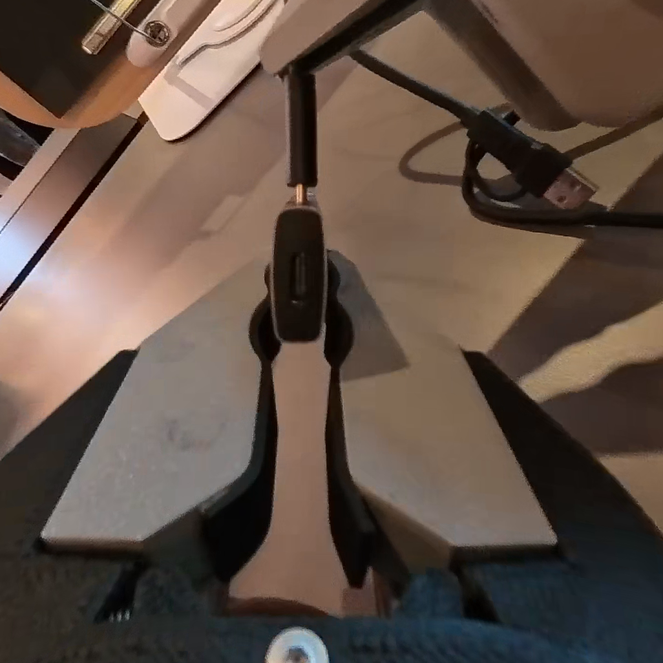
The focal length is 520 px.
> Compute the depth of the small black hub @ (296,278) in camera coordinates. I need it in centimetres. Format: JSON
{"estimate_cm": 9.2}
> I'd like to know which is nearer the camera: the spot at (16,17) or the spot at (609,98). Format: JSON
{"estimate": "spot at (609,98)"}
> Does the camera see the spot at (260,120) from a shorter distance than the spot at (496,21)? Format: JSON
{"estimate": false}
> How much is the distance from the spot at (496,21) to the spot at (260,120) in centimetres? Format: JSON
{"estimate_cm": 24.4}
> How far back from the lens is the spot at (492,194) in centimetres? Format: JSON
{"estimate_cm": 20.3}
